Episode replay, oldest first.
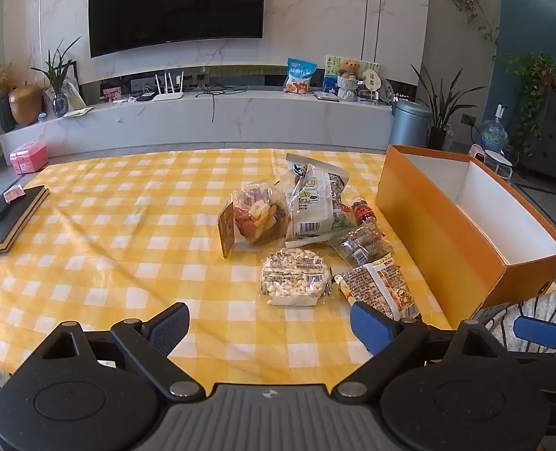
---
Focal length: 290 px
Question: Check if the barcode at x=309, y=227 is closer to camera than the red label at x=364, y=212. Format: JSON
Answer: {"result": true}

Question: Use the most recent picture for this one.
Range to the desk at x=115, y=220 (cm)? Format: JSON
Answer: {"result_cm": 41.8}

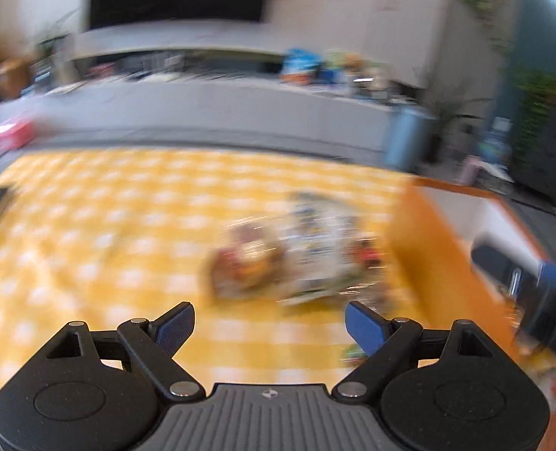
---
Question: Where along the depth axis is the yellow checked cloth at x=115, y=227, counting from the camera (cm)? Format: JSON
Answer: {"result_cm": 36.3}

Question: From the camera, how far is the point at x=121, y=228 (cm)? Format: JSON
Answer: {"result_cm": 36.4}

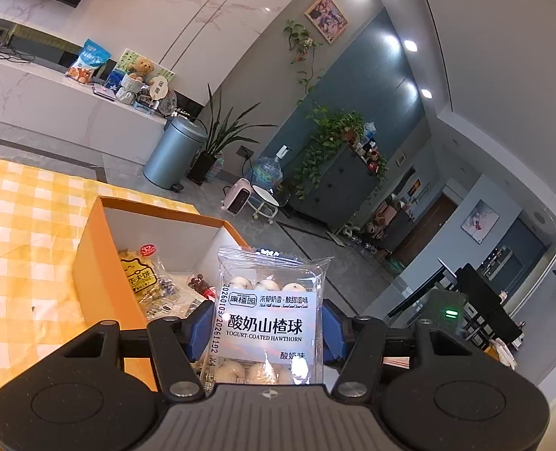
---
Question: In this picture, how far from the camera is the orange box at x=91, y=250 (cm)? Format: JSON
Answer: {"result_cm": 23.7}

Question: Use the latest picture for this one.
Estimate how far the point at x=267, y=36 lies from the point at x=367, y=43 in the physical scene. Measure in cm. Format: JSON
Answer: {"result_cm": 111.8}

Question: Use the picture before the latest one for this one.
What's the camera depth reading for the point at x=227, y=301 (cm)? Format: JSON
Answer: {"result_cm": 30.6}

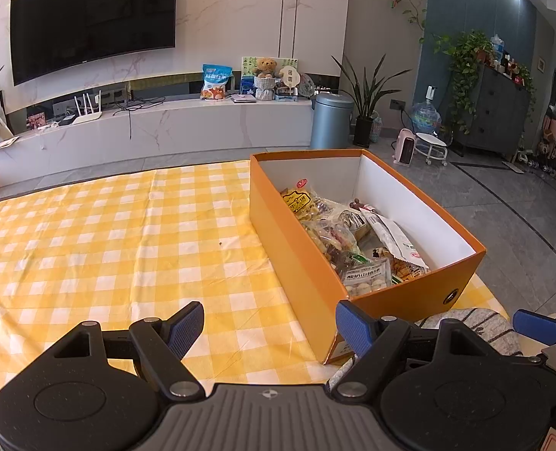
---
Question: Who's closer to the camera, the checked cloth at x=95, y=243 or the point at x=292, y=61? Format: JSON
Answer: {"result": "checked cloth at x=95, y=243"}

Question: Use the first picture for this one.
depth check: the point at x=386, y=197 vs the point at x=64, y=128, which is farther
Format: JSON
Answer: {"result": "point at x=64, y=128"}

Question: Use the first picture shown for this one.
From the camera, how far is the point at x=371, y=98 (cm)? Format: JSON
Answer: {"result_cm": 172.6}

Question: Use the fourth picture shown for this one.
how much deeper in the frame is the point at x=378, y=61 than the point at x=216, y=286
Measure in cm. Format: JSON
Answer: {"result_cm": 150.7}

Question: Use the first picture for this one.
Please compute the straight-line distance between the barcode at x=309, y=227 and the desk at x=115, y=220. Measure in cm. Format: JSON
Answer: {"result_cm": 31.4}

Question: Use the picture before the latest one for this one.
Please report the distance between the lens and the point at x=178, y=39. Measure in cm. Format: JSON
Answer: {"result_cm": 141.0}

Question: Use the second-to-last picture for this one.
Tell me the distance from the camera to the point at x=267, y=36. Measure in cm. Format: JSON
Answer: {"result_cm": 175.4}

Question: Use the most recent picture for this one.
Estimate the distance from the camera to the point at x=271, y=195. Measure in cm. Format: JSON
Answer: {"result_cm": 34.6}

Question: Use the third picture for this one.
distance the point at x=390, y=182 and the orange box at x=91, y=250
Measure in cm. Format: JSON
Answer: {"result_cm": 454.9}

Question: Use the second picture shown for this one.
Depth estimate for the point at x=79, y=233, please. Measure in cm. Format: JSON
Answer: {"result_cm": 34.1}

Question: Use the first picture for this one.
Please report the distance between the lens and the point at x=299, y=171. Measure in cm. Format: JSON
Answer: {"result_cm": 35.5}

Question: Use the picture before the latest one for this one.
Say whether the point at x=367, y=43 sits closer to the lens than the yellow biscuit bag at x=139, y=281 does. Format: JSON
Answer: {"result": false}

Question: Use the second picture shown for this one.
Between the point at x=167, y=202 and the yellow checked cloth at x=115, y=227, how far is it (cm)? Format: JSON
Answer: {"result_cm": 9.3}

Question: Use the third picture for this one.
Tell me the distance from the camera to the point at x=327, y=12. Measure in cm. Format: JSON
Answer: {"result_cm": 183.0}

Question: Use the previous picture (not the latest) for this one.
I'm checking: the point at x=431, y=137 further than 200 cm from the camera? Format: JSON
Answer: {"result": true}

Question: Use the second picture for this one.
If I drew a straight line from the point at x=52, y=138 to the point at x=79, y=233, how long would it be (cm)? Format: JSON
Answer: {"result_cm": 176.5}

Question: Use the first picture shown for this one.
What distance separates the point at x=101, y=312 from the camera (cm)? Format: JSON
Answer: {"result_cm": 27.5}

